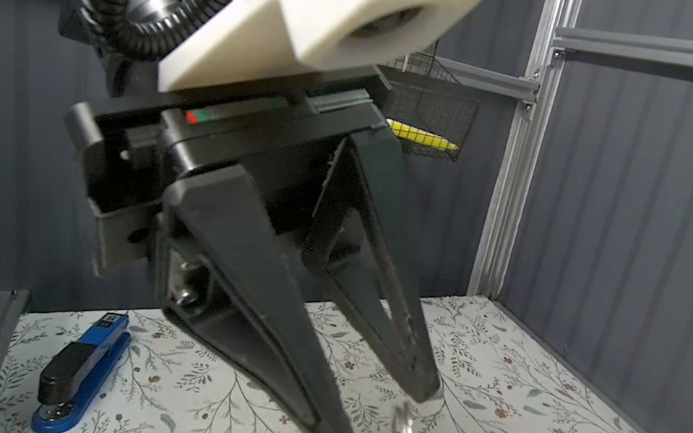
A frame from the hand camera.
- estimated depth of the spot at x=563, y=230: 79 centimetres
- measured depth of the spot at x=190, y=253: 14 centimetres
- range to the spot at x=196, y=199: 13 centimetres
